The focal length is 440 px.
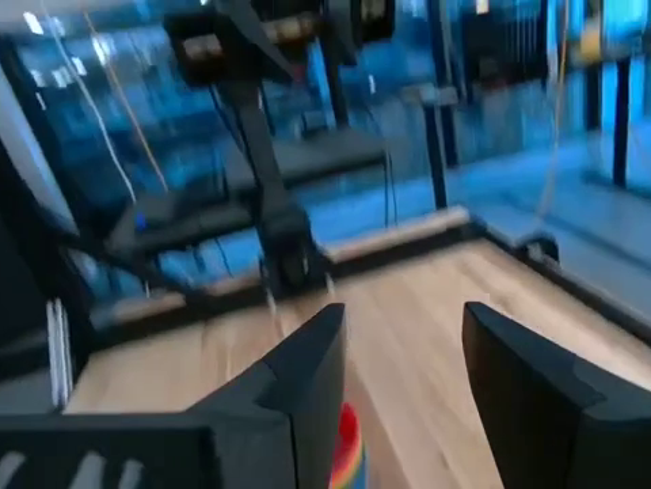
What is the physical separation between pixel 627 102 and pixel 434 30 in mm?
1478

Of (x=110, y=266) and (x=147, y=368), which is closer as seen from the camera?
(x=147, y=368)

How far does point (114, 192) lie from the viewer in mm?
3448

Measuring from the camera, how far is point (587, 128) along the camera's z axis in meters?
3.721

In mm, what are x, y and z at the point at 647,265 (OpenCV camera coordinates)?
(1677, 109, 2129)

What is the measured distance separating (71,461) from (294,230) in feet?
2.306

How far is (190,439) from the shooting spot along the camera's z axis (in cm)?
3.6

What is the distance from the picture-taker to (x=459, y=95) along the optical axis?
2455 millimetres

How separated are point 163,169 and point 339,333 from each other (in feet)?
11.944

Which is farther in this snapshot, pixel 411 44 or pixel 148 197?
pixel 411 44

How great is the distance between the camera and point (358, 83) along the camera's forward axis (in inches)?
131.83

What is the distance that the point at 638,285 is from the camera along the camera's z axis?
201.0cm

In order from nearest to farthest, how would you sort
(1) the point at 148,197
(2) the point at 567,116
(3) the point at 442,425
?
(3) the point at 442,425, (1) the point at 148,197, (2) the point at 567,116

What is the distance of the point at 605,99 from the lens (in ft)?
11.882

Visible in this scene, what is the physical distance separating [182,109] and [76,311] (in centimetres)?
290.2

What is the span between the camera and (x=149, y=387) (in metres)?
0.651

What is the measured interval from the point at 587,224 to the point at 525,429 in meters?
3.065

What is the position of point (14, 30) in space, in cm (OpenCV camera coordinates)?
(-202.5, -139.9, 307.8)

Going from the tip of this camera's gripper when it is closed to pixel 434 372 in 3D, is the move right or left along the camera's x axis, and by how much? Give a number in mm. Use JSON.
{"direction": "right", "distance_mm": 116}

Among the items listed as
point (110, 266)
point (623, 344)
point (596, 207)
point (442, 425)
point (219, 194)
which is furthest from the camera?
point (596, 207)

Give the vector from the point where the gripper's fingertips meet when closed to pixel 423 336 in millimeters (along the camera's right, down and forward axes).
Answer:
(119, 110, 504)

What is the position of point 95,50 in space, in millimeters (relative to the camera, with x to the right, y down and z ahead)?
(-1567, -1328, 3173)

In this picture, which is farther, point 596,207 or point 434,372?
point 596,207

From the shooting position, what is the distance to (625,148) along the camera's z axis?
306.4 cm

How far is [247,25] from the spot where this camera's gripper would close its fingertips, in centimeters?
30.4

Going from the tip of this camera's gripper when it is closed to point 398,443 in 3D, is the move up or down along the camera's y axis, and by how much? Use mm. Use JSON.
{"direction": "down", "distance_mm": 189}

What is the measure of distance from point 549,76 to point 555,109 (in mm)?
1314
